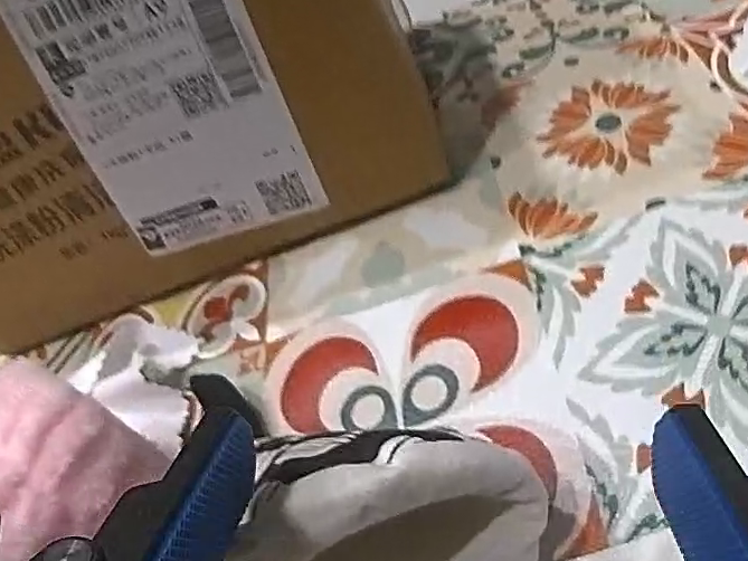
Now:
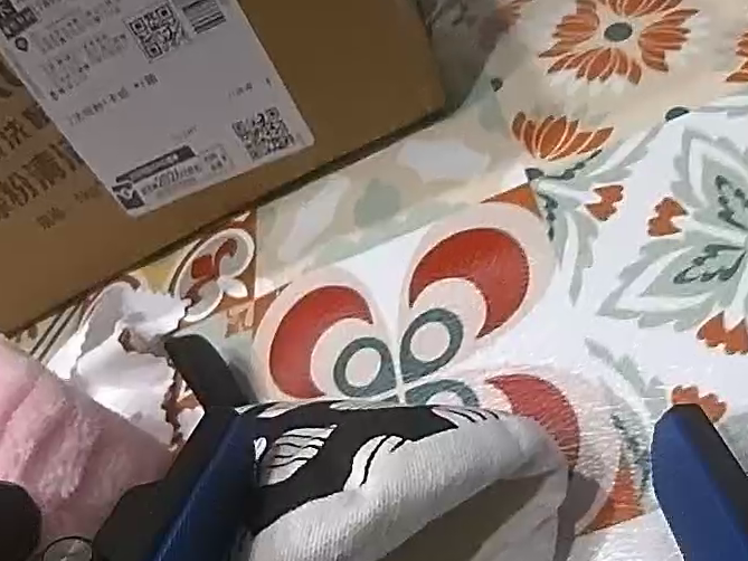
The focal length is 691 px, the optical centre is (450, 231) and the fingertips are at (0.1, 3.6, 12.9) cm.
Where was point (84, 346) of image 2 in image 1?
[101, 373]
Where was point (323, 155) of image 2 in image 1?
[335, 216]
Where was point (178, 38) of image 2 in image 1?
[215, 101]
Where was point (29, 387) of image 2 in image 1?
[69, 407]
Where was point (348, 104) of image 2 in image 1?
[362, 172]
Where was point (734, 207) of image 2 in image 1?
[699, 292]
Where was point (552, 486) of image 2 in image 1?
[536, 514]
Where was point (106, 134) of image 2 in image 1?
[137, 181]
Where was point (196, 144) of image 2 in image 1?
[220, 197]
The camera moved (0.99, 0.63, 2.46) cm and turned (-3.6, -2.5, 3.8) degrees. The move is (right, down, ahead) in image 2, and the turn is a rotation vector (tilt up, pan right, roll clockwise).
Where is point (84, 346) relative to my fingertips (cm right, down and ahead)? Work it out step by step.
Same point in image 1: (101, 373)
Lens distortion: noticeable, but triangulation still works here
Without the rotation = (101, 373) rotated by (3.6, 2.5, -3.8) degrees = (150, 347)
Parallax in x = 150 - 84 = 66 px
Pixels from centre = 150 - 450 = -300 px
Depth = (focal length * move right - pixels from centre * move ahead) / parallax = (691 * 0.99 - (-300) * 2.46) / 66 = (684.09 - (-738)) / 66 = 1422.09 / 66 = 21.5 cm
Right of the camera: about -12.8 cm
Down from the camera: about 4.0 cm
Offset = (right, down, depth) - fingertips = (-12.8, 4.0, 21.5) - (0.1, 3.6, 12.9) = (-12.9, 0.4, 8.6) cm
Would the fingertips close on that exact spot? no
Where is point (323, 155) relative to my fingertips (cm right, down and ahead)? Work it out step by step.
Same point in image 1: (335, 216)
Lens distortion: small
Without the rotation = (335, 216) rotated by (3.6, 2.5, -3.8) degrees = (363, 179)
Parallax in x = 363 - 323 = 40 px
Pixels from centre = 363 - 450 = -87 px
Depth = (focal length * move right - pixels from centre * move ahead) / parallax = (691 * 0.99 - (-87) * 2.46) / 40 = (684.09 - (-214.02)) / 40 = 898.11 / 40 = 22.5 cm
Right of the camera = (x - centre x) * depth / focal length = (323 - 450) * 22.5 / 691 = -4.1 cm
Down from the camera = (y - centre y) * depth / focal length = (155 - 231) * 22.5 / 691 = -2.5 cm
Offset = (right, down, depth) - fingertips = (-4.1, -2.5, 22.5) - (0.1, 3.6, 12.9) = (-4.2, -6.1, 9.6) cm
Would the fingertips close on that exact spot? no
